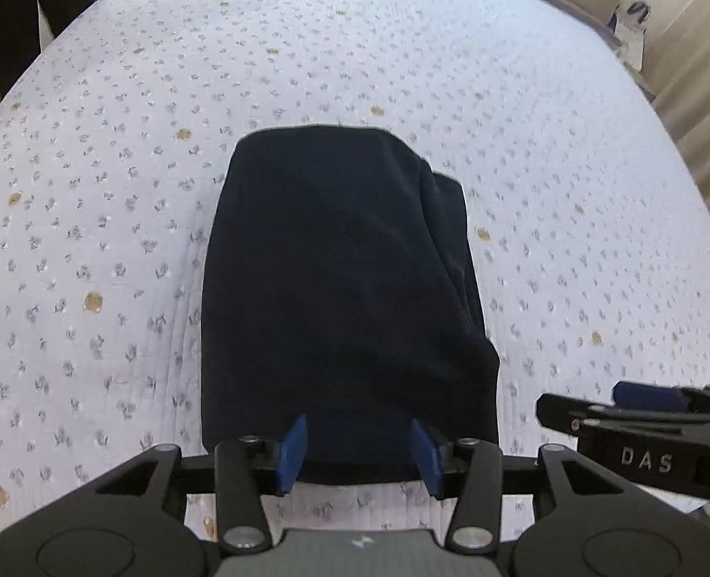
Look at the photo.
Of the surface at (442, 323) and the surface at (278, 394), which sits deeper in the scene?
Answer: surface at (442, 323)
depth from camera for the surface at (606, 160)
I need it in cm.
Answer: 68.1
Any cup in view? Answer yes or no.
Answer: No
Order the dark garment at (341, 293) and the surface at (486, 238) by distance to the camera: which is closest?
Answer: dark garment at (341, 293)
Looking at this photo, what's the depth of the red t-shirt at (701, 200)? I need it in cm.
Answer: No red t-shirt in this image
